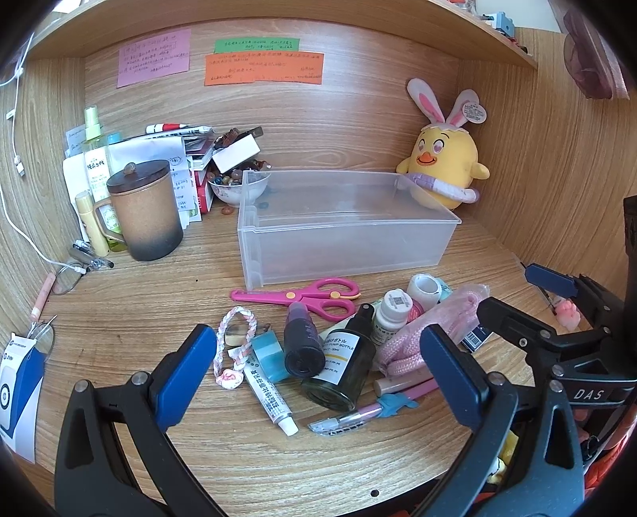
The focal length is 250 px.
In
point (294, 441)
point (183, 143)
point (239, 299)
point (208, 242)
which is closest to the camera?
point (294, 441)

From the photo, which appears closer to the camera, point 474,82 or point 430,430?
point 430,430

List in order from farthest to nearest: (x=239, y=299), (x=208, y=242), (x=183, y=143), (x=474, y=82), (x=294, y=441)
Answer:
(x=474, y=82) → (x=208, y=242) → (x=183, y=143) → (x=239, y=299) → (x=294, y=441)

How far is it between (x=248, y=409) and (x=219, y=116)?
43.8cm

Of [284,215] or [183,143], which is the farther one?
[284,215]

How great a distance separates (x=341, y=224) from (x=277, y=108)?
11.75 inches

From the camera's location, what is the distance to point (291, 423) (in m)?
0.137

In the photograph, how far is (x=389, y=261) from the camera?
0.283 meters

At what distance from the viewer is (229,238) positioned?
0.327 metres

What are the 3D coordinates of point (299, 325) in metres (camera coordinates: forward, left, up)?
(0.169, 0.013, -0.049)

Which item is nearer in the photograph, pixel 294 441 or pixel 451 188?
pixel 294 441

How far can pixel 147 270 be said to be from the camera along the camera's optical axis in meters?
0.259

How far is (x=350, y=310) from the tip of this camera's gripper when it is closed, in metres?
0.109

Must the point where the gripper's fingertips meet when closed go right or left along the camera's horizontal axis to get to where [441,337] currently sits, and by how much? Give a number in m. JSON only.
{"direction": "right", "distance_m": 0.051}

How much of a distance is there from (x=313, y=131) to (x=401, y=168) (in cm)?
20.9

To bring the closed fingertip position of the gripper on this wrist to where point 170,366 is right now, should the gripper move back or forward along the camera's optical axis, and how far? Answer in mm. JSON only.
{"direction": "back", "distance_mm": 63}

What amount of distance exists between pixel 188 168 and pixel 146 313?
21.0 cm

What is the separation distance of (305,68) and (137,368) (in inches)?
19.52

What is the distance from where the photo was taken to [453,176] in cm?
37.1

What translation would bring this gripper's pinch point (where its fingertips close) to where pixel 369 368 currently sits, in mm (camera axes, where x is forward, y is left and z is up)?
(33, -38, -47)

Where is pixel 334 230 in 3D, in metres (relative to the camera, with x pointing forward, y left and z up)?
(0.230, -0.015, 0.025)

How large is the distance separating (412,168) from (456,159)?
9.6cm

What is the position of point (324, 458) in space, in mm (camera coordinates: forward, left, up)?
(128, -4, -141)

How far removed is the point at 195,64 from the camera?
28.1 centimetres

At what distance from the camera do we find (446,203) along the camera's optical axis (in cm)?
40.0

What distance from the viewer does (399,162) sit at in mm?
507

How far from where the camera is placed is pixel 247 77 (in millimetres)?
328
